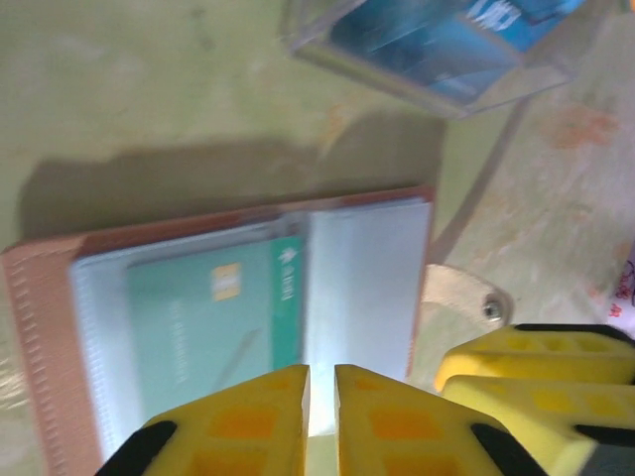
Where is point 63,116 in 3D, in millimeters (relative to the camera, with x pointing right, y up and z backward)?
(-58, 28, -88)

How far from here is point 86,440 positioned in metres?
0.104

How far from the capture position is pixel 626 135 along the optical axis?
0.365 meters

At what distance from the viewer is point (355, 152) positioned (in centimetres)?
14.9

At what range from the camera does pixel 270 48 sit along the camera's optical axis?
115 millimetres

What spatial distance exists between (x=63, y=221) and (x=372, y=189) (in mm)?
109

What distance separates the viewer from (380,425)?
2.61 inches

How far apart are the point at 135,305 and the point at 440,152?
14.6 centimetres

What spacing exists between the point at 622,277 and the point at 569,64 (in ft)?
1.422

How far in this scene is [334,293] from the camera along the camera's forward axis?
145 millimetres

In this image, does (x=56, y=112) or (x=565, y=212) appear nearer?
(x=56, y=112)

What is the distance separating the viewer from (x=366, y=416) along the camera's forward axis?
67 mm

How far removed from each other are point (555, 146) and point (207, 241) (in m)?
0.258

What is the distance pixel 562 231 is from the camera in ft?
1.065

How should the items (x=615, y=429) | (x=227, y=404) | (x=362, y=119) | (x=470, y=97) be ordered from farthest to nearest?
(x=470, y=97) → (x=362, y=119) → (x=615, y=429) → (x=227, y=404)

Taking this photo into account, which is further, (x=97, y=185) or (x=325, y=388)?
(x=325, y=388)

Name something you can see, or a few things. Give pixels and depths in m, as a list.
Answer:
- teal credit card [198, 317]: 0.113 m

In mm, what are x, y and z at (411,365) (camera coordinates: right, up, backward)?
(54, -73, -223)
